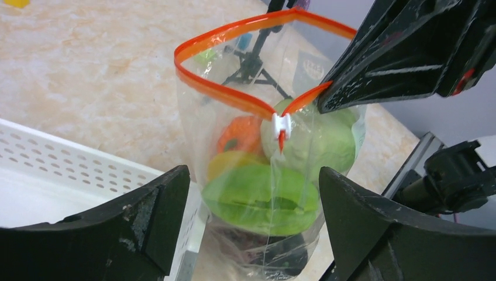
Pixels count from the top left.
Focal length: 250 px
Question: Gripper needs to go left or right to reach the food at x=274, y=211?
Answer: right

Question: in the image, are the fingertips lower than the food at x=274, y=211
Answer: no

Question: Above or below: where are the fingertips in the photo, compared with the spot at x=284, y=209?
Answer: above

